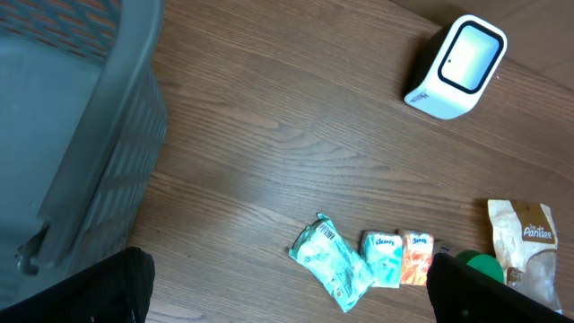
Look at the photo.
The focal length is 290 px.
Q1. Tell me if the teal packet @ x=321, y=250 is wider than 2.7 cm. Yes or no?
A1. yes

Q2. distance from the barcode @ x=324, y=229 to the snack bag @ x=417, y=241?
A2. ~14.4 cm

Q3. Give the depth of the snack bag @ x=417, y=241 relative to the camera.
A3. That's 42.9 cm.

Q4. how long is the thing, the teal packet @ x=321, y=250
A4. It's about 11.7 cm long.

